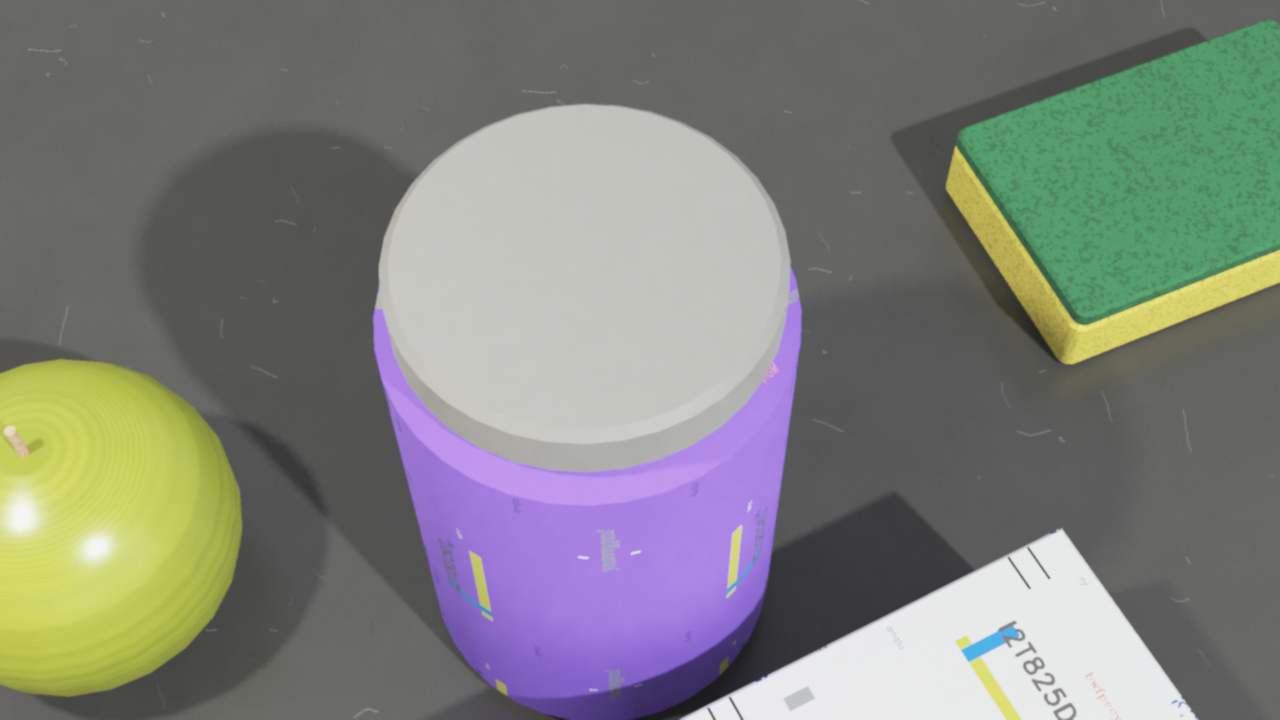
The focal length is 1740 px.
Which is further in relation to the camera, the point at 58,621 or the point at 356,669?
the point at 356,669

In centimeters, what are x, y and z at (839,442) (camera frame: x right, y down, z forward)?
(5.5, 2.3, 48.0)

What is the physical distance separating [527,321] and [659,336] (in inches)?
0.99

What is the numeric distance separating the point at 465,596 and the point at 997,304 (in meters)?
0.192

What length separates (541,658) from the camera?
0.402 metres

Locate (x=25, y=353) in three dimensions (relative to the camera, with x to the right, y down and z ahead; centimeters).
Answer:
(-17.5, -0.2, 49.7)

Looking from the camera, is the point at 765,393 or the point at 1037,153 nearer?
the point at 765,393

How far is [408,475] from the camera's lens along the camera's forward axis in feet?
1.230

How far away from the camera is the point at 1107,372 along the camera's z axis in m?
0.492

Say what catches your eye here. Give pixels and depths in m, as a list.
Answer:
- jar [591,401]: 0.320 m

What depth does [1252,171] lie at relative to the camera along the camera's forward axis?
49.4cm

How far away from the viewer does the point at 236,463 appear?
478mm

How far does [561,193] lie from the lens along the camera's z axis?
34.4 centimetres

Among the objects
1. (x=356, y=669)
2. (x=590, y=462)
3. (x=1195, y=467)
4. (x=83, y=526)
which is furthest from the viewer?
(x=1195, y=467)

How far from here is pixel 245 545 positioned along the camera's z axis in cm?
46.5

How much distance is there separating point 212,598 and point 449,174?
5.32 inches

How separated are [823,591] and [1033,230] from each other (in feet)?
0.385

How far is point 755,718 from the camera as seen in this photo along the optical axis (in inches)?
15.12
